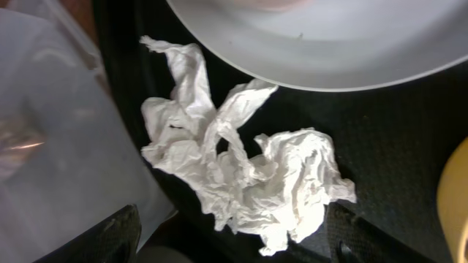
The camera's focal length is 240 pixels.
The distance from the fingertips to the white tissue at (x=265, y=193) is 1.5 inches.
